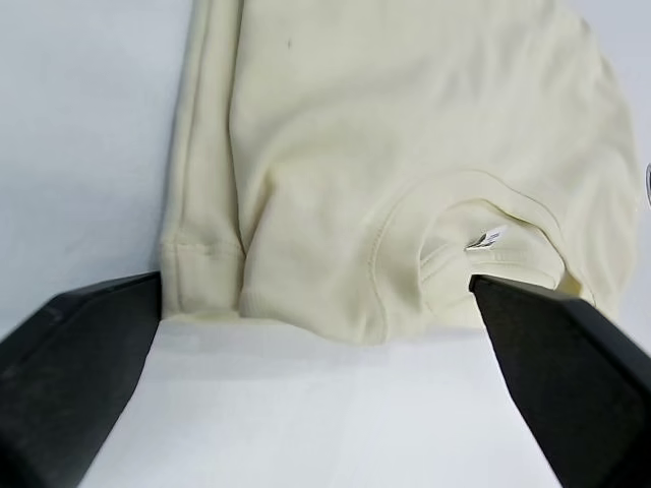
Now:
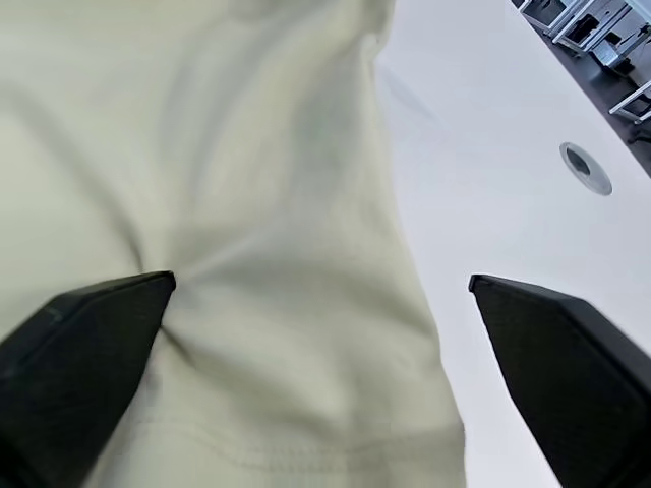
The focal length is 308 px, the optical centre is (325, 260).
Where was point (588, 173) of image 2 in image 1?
out of view
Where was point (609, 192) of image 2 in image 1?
out of view
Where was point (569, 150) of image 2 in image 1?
out of view
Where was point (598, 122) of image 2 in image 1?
out of view
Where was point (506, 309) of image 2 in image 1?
on the gripper
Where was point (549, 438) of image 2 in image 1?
on the gripper
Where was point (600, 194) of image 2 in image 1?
out of view
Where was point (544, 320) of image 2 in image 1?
on the gripper
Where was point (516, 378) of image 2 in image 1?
on the gripper
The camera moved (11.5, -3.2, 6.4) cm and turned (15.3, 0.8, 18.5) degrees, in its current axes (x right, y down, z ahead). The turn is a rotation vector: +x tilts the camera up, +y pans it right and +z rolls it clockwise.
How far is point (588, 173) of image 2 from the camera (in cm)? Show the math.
Same point in image 1: out of view, so can't triangulate
Depth ≈ 26.6 cm
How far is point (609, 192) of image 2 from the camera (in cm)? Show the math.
Same point in image 1: out of view, so can't triangulate
Depth ≈ 26.6 cm
